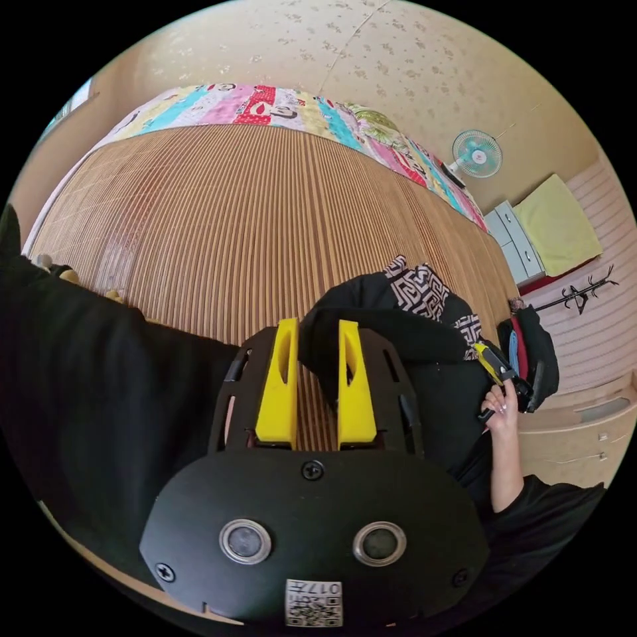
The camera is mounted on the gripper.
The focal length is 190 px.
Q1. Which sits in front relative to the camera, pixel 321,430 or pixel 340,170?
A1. Pixel 321,430, by the look of it.

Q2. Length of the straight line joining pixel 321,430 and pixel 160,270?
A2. Best guess: 297 millimeters.

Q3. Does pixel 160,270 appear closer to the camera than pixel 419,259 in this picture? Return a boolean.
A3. true

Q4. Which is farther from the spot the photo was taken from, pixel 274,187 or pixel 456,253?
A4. I'd go with pixel 456,253.

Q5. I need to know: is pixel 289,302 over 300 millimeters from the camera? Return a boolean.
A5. false

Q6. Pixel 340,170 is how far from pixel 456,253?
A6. It comes to 461 millimeters.

